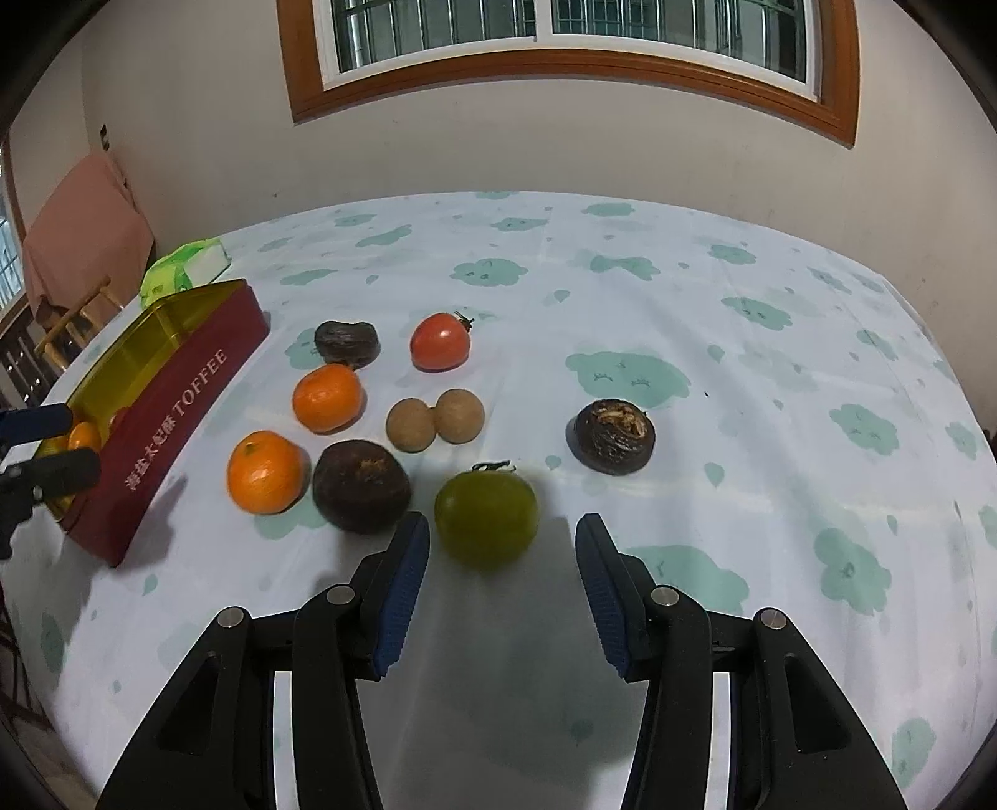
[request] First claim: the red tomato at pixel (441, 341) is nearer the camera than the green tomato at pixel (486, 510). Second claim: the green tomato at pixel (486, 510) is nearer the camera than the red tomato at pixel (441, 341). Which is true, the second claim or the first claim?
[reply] The second claim.
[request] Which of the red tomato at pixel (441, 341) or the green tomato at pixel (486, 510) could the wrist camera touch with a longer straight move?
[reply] The red tomato.
